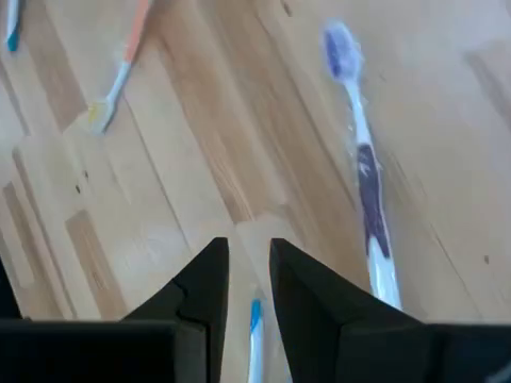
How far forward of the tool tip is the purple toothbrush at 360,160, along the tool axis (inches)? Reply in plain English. Along where the gripper points, the separation between its tips and the purple toothbrush at 360,160 is 3.5 inches.
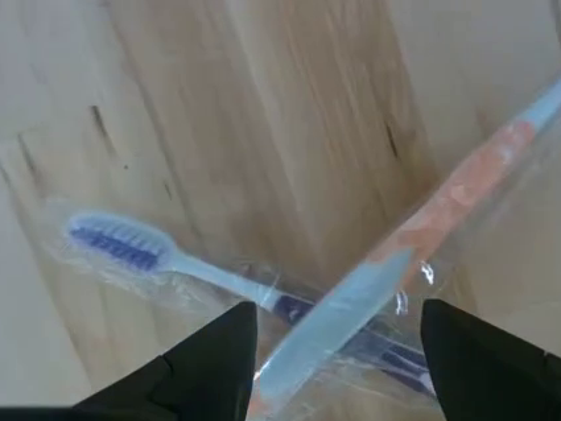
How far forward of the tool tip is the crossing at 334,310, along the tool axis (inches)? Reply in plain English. Along where the gripper points, the separation between its tips and the crossing at 334,310 is 0.5 inches.
